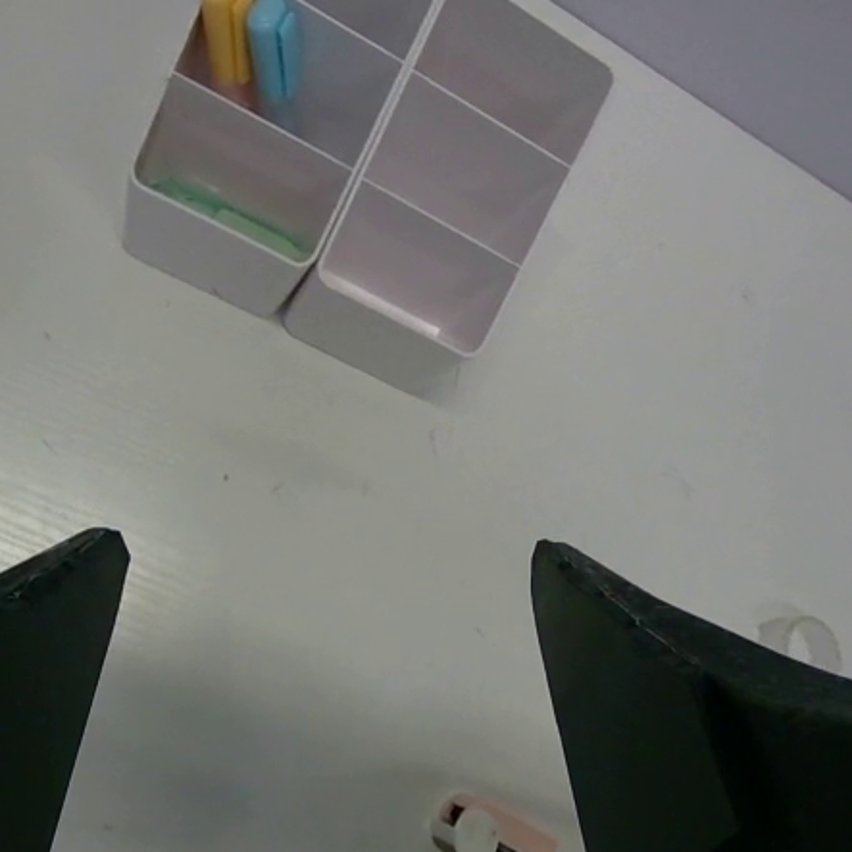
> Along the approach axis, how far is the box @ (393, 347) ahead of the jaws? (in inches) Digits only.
8.7
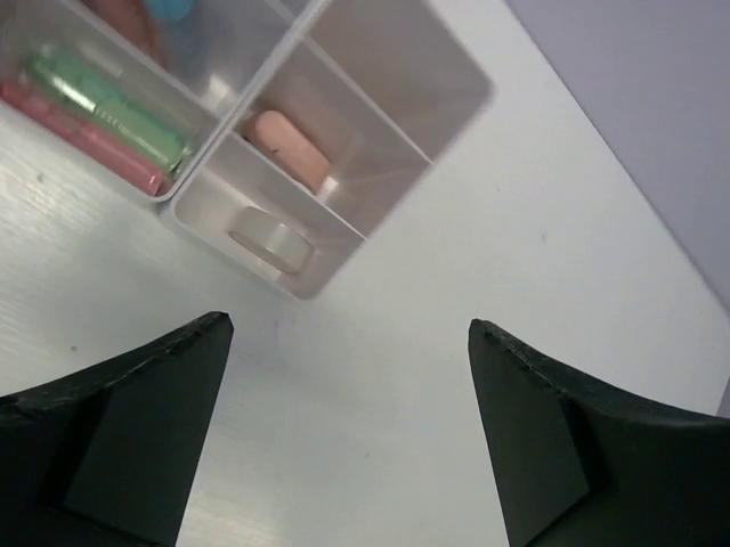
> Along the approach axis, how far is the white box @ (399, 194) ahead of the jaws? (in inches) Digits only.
4.4
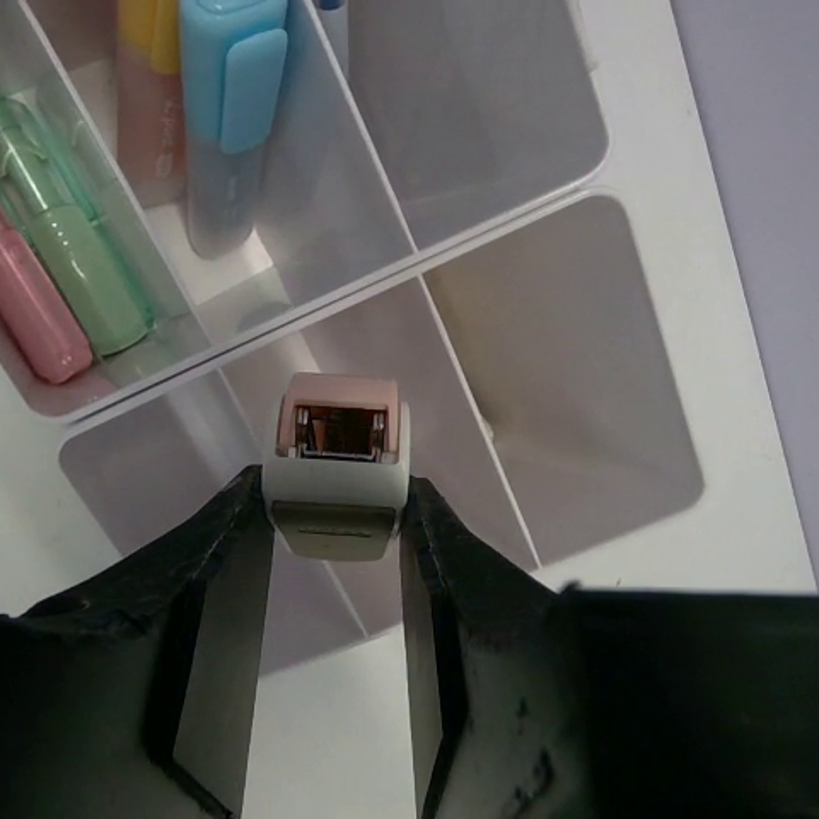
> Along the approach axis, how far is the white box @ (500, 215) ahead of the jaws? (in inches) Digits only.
2.2
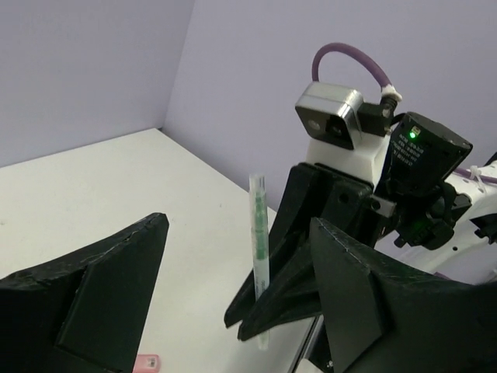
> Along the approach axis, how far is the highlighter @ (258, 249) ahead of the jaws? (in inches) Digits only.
0.3
